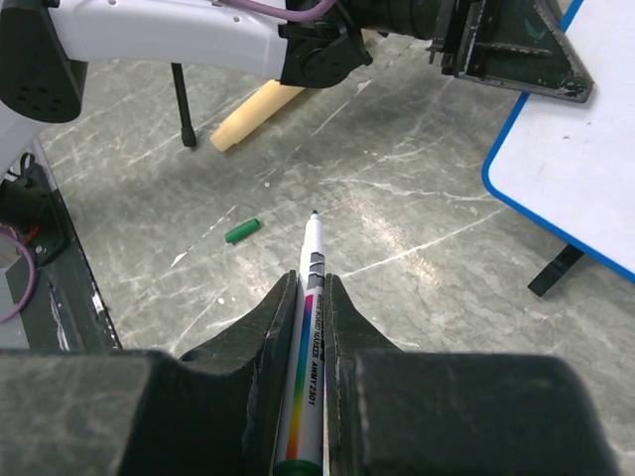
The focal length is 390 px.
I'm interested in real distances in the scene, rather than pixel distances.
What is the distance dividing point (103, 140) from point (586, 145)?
63.3cm

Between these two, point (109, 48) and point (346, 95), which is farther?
point (346, 95)

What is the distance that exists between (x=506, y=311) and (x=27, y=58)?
1.419ft

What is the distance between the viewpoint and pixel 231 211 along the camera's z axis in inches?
18.26

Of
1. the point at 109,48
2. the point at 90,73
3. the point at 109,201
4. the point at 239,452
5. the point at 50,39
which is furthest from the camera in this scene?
the point at 90,73

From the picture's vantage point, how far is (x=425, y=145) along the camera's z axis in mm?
403

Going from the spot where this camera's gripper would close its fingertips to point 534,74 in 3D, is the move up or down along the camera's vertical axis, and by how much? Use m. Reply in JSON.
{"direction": "up", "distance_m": 0.125}

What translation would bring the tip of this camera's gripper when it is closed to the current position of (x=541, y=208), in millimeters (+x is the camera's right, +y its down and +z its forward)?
(163, -38, 134)

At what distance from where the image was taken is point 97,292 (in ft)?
1.64

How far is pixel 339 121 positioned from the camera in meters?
0.45

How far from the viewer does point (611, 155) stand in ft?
0.80

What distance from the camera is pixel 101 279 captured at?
1.655 feet

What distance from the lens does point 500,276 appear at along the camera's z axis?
0.34 metres

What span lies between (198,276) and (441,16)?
35.1 cm

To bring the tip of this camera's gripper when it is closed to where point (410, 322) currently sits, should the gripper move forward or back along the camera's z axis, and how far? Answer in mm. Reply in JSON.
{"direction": "forward", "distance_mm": 200}

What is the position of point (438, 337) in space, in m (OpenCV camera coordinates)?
(0.098, 0.088, 0.336)

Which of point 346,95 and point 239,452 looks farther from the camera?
point 346,95

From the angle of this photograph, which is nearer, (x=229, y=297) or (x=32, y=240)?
(x=229, y=297)

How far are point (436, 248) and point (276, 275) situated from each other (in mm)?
166

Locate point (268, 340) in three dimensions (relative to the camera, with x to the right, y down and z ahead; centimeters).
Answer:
(-1.3, 2.3, 8.6)

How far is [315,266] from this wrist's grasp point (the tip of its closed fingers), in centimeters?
0.8

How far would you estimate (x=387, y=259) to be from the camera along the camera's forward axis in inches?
14.82

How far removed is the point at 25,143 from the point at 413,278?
0.43 meters

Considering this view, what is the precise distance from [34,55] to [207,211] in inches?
8.89

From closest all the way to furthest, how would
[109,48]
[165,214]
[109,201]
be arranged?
[109,48] → [165,214] → [109,201]

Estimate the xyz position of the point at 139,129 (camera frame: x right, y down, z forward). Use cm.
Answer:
(-27.9, -16.0, 58.1)

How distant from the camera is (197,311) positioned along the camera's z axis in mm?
433
